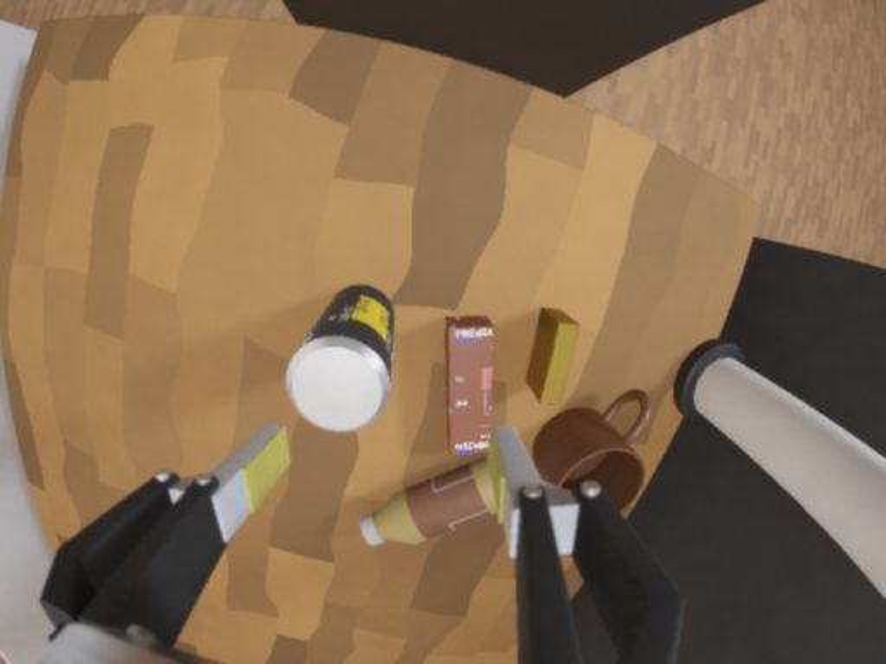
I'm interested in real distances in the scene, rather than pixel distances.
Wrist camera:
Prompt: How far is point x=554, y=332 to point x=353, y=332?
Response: around 15.8 centimeters

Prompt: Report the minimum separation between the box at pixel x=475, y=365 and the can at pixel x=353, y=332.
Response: around 3.9 centimeters

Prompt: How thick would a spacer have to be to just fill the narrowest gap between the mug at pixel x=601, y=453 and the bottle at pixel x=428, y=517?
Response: around 3.7 centimeters

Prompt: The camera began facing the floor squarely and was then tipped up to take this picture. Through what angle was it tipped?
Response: around 19 degrees

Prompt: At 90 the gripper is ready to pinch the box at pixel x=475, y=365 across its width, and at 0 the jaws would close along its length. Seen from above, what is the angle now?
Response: around 90 degrees

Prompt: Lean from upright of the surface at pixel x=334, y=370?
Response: around 90 degrees

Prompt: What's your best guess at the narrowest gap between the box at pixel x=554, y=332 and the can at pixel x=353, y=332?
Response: around 11.5 centimeters

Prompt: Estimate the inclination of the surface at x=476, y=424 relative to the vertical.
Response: around 90 degrees

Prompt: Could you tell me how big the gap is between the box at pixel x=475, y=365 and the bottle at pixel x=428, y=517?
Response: around 1.2 centimeters

